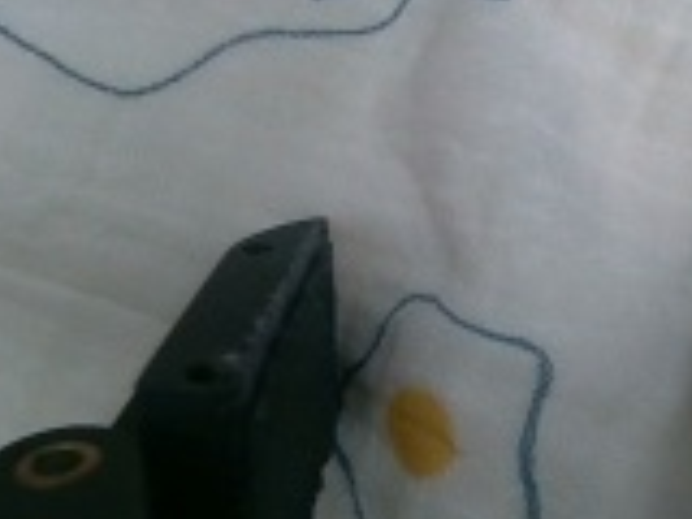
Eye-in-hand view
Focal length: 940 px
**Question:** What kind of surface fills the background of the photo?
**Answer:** Pale fabric

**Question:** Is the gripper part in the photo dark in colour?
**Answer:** Yes, the gripper part is dark.

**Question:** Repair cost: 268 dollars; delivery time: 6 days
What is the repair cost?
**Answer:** 268 dollars

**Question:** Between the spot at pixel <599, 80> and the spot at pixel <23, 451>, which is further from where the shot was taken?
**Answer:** spot at pixel <599, 80>

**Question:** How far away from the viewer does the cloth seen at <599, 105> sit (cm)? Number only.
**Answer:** 10.5

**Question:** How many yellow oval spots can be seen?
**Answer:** There is one yellow oval spot.

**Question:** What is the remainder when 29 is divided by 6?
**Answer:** 5

